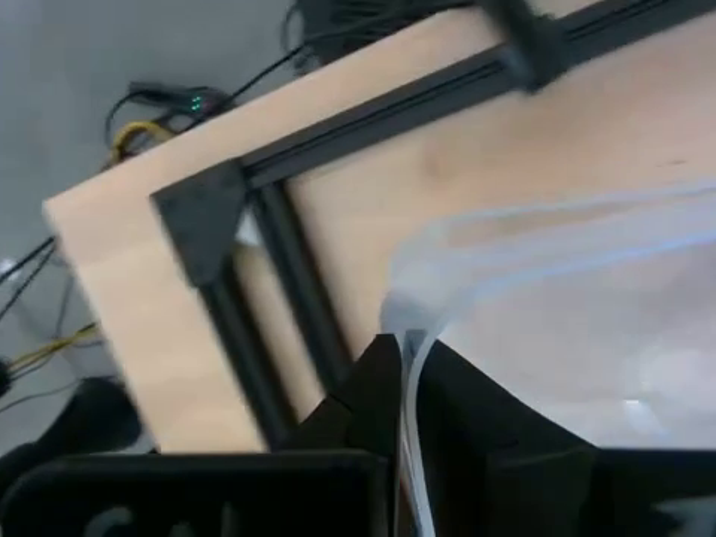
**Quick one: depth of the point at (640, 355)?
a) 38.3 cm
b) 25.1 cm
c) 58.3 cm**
b

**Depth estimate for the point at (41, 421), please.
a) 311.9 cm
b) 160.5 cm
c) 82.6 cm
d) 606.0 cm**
b

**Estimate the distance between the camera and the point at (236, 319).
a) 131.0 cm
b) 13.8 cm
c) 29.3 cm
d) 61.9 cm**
c

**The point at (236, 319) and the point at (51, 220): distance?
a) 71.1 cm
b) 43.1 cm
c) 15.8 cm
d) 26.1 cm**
c

